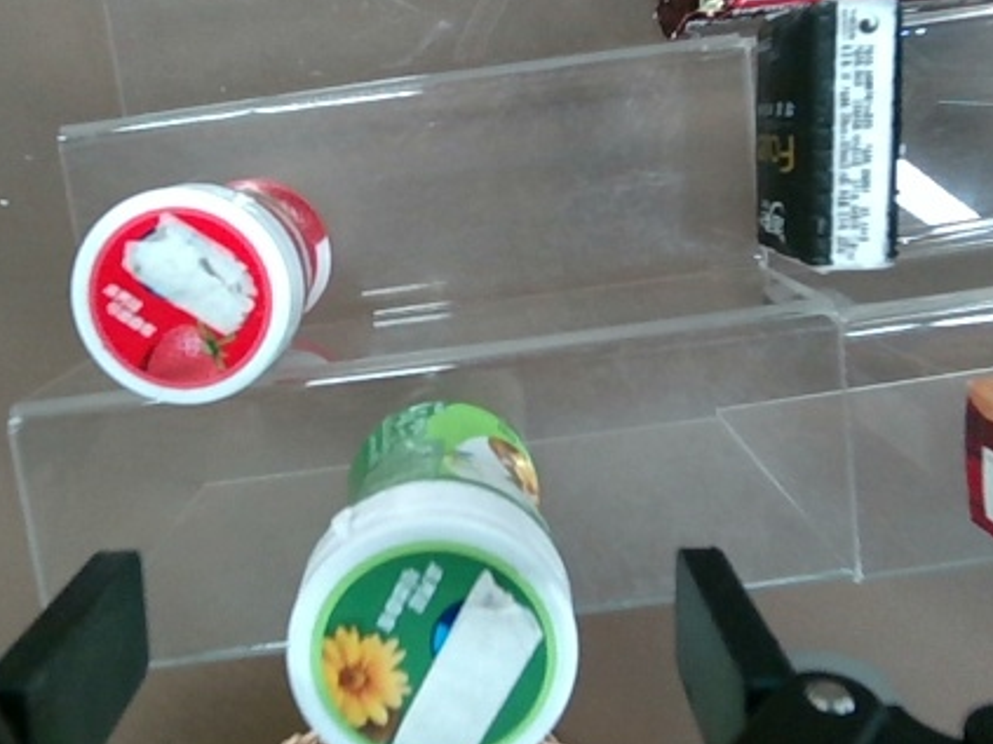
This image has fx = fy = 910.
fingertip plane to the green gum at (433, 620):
0.8 centimetres.
